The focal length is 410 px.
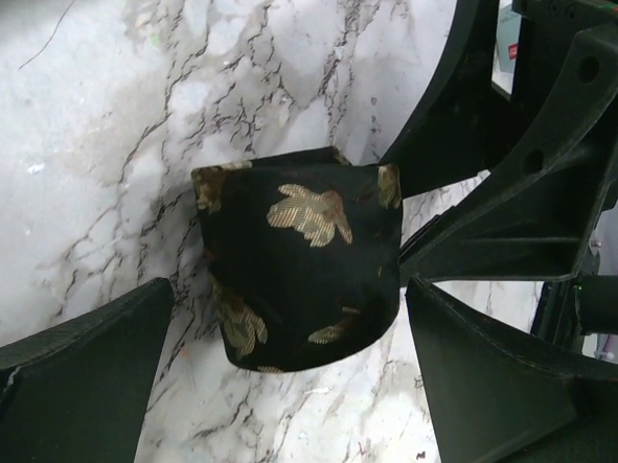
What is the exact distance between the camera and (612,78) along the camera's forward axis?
0.394 feet

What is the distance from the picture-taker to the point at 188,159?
6.97 inches

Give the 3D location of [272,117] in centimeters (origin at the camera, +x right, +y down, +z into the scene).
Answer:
(-1.9, -5.8, 20.8)

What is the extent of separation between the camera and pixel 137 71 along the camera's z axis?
0.543 ft

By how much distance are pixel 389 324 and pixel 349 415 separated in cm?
9.7

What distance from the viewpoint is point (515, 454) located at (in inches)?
2.91

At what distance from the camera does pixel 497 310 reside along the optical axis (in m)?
0.347

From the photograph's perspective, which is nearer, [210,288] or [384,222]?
[384,222]

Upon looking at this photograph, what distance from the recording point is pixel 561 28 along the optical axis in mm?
155

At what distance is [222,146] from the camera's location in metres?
0.188

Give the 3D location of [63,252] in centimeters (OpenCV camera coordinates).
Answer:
(-8.7, 0.7, 14.4)

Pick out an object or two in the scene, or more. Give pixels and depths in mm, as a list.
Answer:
- black necktie (299, 262): 133 mm

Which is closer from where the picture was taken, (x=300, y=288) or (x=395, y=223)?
(x=300, y=288)

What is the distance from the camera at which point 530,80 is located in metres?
0.181

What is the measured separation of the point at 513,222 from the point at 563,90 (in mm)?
58

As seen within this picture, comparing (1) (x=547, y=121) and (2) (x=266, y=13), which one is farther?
(2) (x=266, y=13)

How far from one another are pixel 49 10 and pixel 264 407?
183mm

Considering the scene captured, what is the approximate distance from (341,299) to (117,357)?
0.231ft
